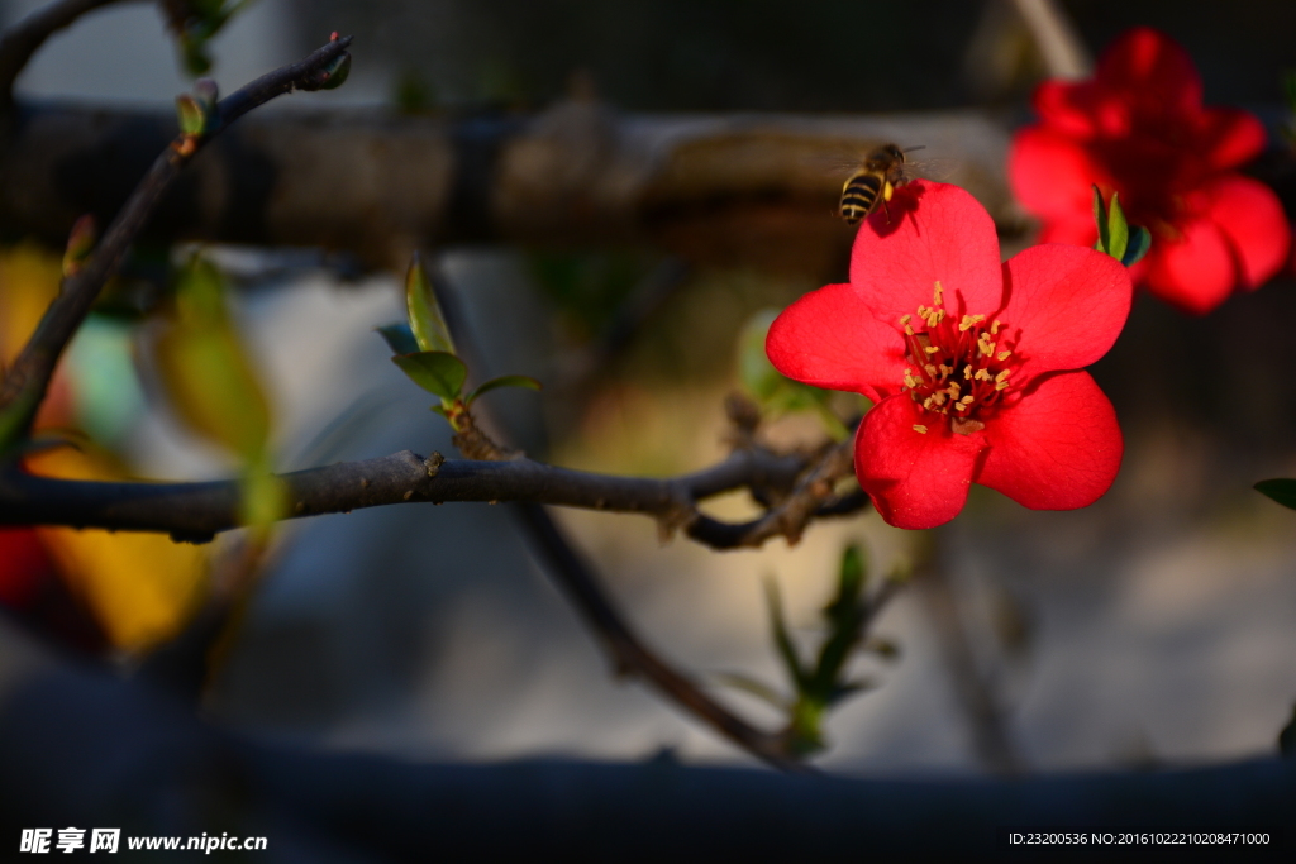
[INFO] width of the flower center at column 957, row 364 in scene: 1.4 cm
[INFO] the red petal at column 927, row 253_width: 1.8 cm
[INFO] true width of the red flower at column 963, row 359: 4.0 cm
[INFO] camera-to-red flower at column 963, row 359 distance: 13.1 cm
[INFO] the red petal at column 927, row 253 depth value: 13.3 cm
